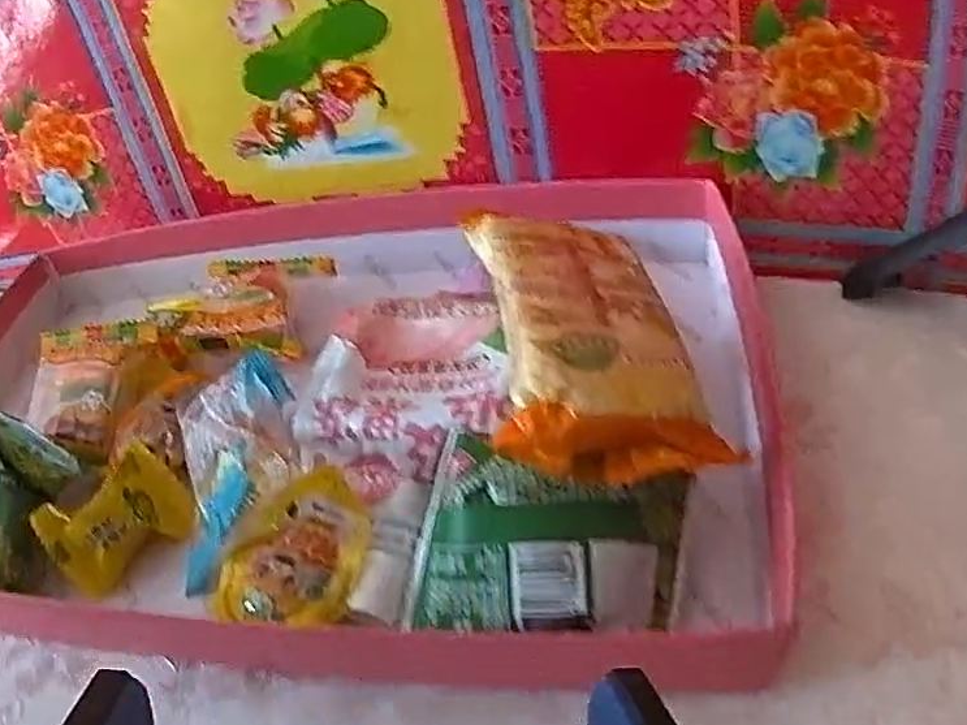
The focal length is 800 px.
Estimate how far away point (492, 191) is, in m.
0.262
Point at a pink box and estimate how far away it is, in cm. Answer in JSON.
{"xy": [397, 242], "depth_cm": 28.6}
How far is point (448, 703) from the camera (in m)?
0.178
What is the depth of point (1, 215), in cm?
34.0
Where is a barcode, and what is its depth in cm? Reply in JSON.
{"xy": [549, 572], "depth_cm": 15.6}
